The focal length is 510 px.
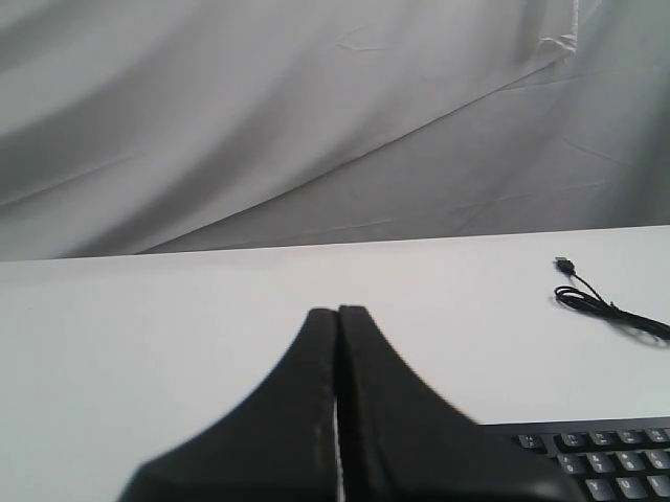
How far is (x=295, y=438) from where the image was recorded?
64 mm

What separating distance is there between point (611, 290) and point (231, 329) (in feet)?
0.921

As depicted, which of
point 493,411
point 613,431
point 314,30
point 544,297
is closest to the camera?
point 613,431

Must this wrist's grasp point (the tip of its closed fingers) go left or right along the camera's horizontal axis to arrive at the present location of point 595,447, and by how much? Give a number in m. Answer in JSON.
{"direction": "right", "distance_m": 0.115}

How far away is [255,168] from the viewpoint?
0.726m

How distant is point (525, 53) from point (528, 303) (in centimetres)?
40.7

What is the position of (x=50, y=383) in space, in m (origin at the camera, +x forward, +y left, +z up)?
(0.358, 0.194, -0.107)

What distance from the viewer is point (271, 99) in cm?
67.5

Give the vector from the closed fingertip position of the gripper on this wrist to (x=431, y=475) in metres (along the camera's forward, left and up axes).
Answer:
(-0.066, -0.008, 0.006)

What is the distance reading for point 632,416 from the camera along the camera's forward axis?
270mm

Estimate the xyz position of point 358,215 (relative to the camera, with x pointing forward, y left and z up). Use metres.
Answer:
(0.756, -0.037, 0.017)

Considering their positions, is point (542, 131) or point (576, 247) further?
point (542, 131)

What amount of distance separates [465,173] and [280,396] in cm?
68.6

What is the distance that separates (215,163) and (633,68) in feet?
1.852

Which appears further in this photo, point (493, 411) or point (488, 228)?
point (488, 228)

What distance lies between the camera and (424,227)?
30.14 inches

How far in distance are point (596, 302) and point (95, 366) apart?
1.153ft

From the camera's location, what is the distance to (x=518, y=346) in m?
0.330

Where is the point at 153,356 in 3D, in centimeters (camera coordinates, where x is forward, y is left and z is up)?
(37.2, 12.9, -9.2)

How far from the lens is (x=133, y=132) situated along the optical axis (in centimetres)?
70.5

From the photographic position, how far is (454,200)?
746mm

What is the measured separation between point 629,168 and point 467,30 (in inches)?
12.14

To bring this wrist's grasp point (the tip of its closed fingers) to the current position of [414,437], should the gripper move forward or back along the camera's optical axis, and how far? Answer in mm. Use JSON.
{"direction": "back", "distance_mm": 55}

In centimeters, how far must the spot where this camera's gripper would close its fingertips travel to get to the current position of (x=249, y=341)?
26.7

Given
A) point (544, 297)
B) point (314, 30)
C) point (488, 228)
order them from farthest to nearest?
point (488, 228) > point (314, 30) > point (544, 297)

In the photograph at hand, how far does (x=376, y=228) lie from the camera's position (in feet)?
2.519
